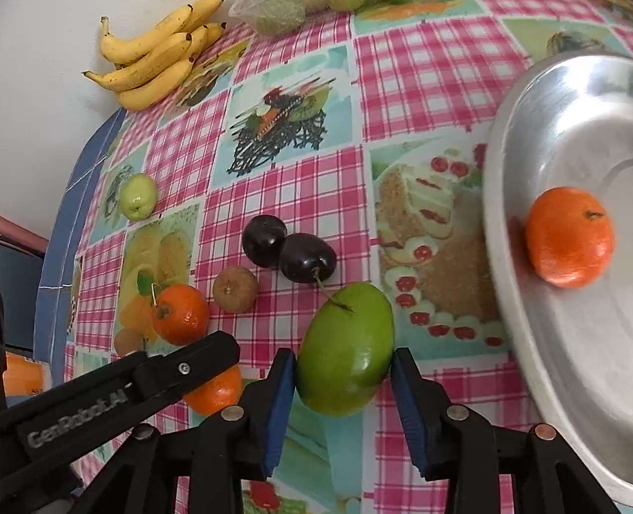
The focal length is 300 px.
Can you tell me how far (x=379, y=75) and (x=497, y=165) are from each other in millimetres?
128

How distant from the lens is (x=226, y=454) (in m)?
0.059

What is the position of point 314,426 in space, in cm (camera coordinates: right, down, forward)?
(-0.2, 8.2, 13.1)

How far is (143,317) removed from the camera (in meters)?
0.217

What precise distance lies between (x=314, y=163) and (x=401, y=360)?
0.127 metres

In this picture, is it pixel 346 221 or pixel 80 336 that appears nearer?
pixel 346 221

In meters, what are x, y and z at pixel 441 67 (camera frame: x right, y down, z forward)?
(0.081, -0.131, 0.163)

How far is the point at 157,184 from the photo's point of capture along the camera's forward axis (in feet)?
0.880

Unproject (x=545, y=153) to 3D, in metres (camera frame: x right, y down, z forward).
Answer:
(0.112, -0.054, 0.112)

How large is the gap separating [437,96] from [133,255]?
27.9 cm

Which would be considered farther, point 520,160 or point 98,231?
point 98,231

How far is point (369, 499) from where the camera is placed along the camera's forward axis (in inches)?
4.19

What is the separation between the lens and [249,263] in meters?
0.180

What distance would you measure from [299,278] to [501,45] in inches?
8.47

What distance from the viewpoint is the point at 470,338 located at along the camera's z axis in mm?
114

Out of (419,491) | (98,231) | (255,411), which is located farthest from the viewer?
(98,231)

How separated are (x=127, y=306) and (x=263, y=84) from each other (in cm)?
23.2

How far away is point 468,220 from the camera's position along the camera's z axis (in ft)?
0.425

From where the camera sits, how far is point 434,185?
0.142 metres

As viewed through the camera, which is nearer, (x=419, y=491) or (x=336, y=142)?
(x=419, y=491)

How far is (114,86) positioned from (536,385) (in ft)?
1.804

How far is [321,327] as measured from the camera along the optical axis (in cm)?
11.3

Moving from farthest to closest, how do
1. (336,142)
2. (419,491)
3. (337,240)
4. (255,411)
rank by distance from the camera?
(336,142) > (337,240) > (419,491) > (255,411)
